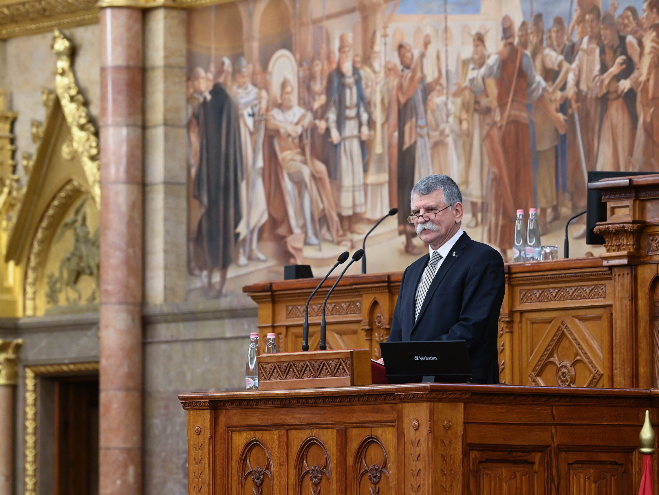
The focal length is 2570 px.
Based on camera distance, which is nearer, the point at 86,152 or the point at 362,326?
the point at 362,326

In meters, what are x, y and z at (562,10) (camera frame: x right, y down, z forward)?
(1.90, -1.93, 20.97)

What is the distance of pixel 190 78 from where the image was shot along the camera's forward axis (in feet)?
83.1

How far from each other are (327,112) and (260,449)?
40.4 feet

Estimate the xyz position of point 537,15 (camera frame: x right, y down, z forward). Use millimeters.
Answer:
(1721, -1915, 21235)

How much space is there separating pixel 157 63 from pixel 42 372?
13.2 feet

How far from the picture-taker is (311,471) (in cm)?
1121

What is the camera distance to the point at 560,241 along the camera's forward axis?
67.3 ft

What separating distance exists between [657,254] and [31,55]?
14.9m

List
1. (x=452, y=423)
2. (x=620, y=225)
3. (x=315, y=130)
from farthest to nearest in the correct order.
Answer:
(x=315, y=130)
(x=620, y=225)
(x=452, y=423)

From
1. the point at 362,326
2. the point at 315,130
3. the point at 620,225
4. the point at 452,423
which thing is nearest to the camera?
the point at 452,423

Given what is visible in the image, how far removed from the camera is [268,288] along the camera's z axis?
62.2 ft

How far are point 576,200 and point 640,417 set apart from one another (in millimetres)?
9051

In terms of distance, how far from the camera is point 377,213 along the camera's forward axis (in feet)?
75.4

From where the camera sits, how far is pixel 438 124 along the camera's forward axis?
22.4 metres

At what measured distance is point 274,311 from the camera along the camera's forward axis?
19.0 m

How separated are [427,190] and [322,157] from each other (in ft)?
39.5

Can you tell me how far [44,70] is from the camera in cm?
2745

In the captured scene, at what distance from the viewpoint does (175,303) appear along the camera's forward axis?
24.5 m

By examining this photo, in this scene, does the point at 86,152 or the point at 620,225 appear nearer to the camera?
the point at 620,225

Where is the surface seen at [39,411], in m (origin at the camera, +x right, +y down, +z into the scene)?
(-3.06, 1.72, 27.08)

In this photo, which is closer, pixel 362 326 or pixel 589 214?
pixel 589 214

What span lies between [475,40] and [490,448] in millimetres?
11766
